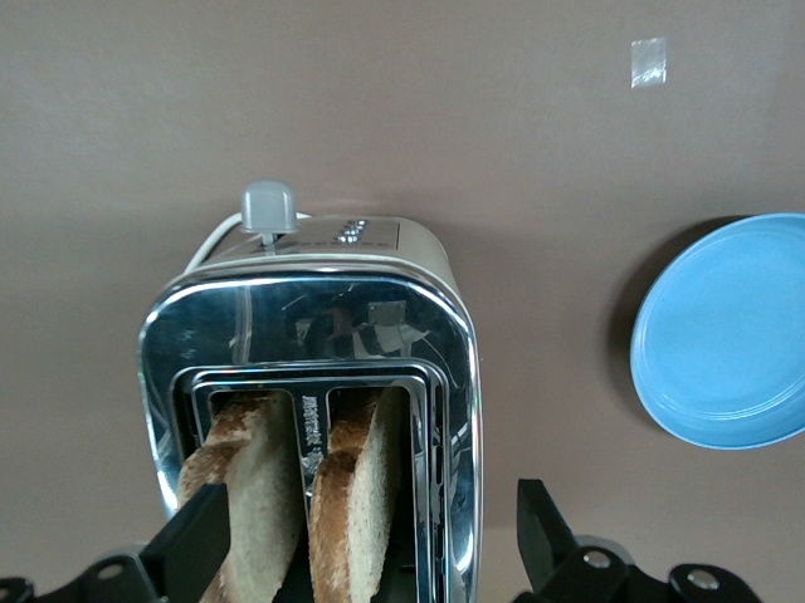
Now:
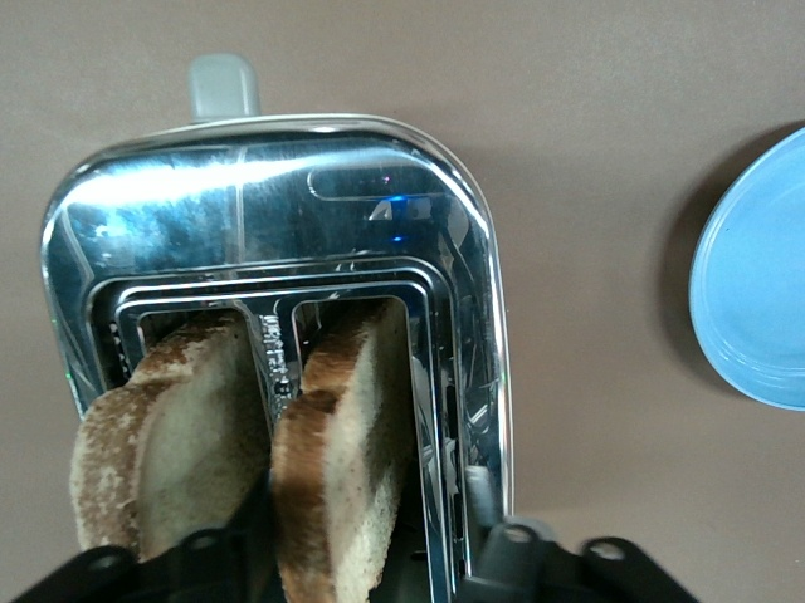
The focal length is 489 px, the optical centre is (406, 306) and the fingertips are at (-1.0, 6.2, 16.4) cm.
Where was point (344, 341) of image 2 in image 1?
[359, 411]
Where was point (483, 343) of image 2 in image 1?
[465, 418]
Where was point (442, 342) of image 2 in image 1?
[434, 416]
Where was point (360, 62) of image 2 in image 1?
[367, 152]
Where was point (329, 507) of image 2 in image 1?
[349, 538]
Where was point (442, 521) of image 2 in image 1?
[428, 545]
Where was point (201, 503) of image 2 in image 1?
[252, 533]
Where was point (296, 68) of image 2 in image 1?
[313, 154]
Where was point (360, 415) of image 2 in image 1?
[370, 468]
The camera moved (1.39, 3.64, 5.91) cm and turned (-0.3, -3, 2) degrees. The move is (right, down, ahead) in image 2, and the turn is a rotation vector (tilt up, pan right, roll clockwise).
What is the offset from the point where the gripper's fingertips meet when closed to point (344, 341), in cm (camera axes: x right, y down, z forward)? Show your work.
In image 1: (359, 411)
Lens distortion: small
Corrected for the turn = (359, 411) rotated by (0.3, 3, -2) degrees = (388, 409)
Parallax in y = 409 − 341 = 68 px
Pixels from centre = 409 − 306 = 103 px
Depth = (focal length × move down − pixels from centre × move ahead) ÷ parallax = (489 × 3.64 − 103 × 5.91) ÷ 68 = (1779.96 − 608.73) ÷ 68 = 1171.23 ÷ 68 = 17.2 cm
Right of the camera = (x − centre x) × depth ÷ focal length = (344 − 406) × 17.2 ÷ 489 = -2.2 cm
Down from the camera = (y − centre y) × depth ÷ focal length = (341 − 306) × 17.2 ÷ 489 = 1.2 cm
Offset = (right, down, depth) − fingertips = (-2.2, 1.2, 17.2) − (-1.0, 6.2, 16.4) = (-1.2, -5.0, 0.8) cm
Is that point where the fingertips would close? no
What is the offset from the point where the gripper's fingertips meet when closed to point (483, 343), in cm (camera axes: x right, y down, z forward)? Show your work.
In image 1: (465, 418)
Lens distortion: small
Corrected for the turn = (465, 418) rotated by (0.3, 3, -2) degrees = (495, 414)
Parallax in y = 414 − 343 = 71 px
Pixels from centre = 414 − 306 = 108 px
Depth = (focal length × move down − pixels from centre × move ahead) ÷ parallax = (489 × 3.64 − 108 × 5.91) ÷ 71 = (1779.96 − 638.28) ÷ 71 = 1141.68 ÷ 71 = 16.1 cm
Right of the camera = (x − centre x) × depth ÷ focal length = (483 − 406) × 16.1 ÷ 489 = 2.5 cm
Down from the camera = (y − centre y) × depth ÷ focal length = (343 − 306) × 16.1 ÷ 489 = 1.2 cm
Offset = (right, down, depth) − fingertips = (2.5, 1.2, 16.1) − (-1.0, 6.2, 16.4) = (3.5, -5.0, -0.3) cm
Is that point where the fingertips would close? no
